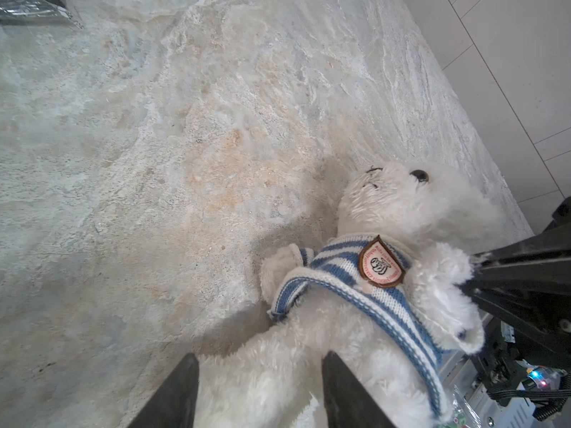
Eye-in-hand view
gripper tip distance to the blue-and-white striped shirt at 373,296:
9.1 centimetres.
